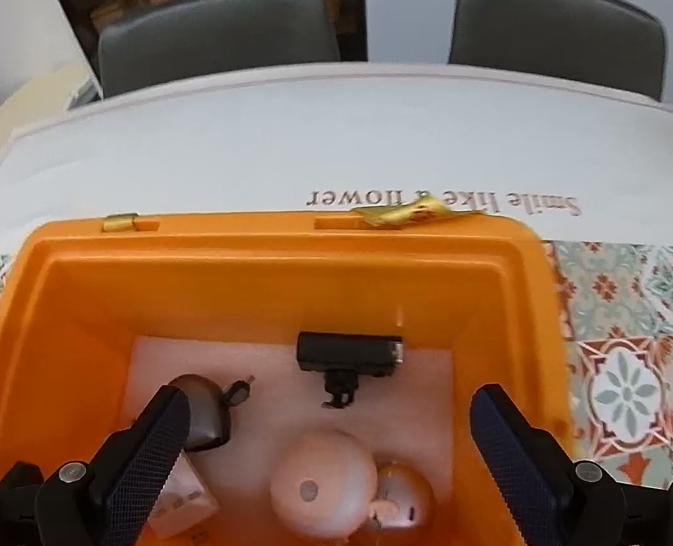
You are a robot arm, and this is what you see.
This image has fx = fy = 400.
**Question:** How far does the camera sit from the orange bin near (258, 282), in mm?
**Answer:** Maybe 209 millimetres.

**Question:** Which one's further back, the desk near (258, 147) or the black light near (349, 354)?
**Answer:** It would be the desk.

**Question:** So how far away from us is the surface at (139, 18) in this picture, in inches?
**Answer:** About 18.3 inches.

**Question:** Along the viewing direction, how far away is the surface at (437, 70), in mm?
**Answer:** The surface at (437, 70) sits about 486 millimetres away.

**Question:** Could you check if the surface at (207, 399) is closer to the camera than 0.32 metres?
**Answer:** Yes.

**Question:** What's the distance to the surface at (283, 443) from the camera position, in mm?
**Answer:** 258 millimetres from the camera.

